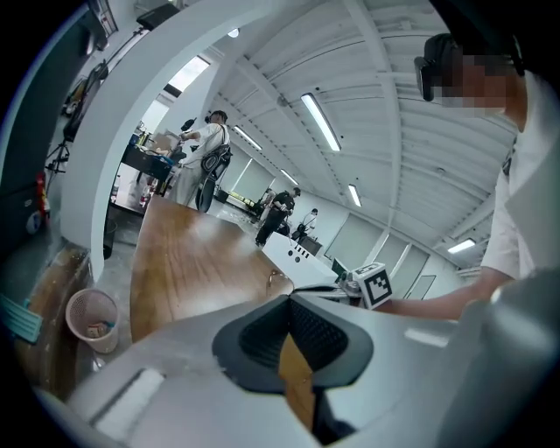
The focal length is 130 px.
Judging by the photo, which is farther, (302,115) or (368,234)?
(368,234)

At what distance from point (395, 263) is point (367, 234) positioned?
135.2 centimetres

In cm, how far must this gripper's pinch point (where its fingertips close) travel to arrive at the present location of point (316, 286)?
18.9

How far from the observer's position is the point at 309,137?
8.889ft

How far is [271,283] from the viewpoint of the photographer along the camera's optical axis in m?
0.50

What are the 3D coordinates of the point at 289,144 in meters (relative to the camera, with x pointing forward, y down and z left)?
(3.655, -2.497, -0.158)

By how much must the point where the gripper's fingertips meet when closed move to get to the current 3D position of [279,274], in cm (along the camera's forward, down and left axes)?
(51.3, 18.2, 3.0)

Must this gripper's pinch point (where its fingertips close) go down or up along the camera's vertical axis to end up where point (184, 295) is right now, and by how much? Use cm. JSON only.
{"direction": "down", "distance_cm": 9.7}

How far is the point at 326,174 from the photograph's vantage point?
3.62 m

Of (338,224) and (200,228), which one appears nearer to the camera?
(200,228)

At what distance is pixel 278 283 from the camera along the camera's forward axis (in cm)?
53.8

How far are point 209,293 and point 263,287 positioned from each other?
209 mm

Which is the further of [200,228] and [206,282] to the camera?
[200,228]

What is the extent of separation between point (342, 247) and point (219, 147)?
449.9 cm

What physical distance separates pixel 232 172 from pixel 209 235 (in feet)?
17.20

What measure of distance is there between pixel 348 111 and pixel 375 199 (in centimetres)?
289.4

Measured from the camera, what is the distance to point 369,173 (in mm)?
2726

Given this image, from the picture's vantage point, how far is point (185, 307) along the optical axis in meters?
0.20

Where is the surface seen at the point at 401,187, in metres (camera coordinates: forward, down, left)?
(2.305, -0.863, -2.605)

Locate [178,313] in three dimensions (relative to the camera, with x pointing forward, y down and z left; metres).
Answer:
(0.183, 0.166, 0.199)

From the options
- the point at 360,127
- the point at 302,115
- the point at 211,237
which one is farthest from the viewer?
the point at 302,115

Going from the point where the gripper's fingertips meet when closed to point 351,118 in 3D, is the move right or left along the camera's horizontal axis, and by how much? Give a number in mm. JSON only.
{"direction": "right", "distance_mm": 1101}

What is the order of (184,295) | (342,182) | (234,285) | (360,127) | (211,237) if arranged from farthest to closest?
1. (342,182)
2. (360,127)
3. (211,237)
4. (234,285)
5. (184,295)

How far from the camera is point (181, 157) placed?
6.338 feet

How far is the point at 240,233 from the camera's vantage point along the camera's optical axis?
2.781 ft

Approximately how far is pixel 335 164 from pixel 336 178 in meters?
0.69

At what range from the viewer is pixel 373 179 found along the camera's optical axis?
284.4cm
